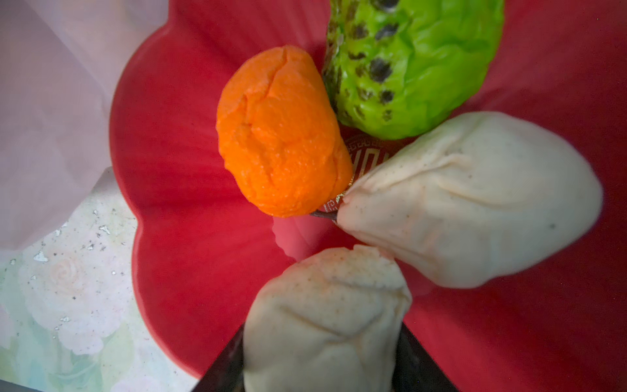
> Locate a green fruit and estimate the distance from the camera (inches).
x=414, y=68, 2.7 inches
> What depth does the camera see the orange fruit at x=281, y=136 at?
3.1 inches
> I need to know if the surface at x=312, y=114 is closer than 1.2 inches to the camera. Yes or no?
no
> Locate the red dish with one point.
x=183, y=176
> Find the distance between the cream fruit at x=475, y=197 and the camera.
2.9 inches
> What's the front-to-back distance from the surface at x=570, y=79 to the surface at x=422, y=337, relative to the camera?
1.2 inches
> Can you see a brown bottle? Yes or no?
no
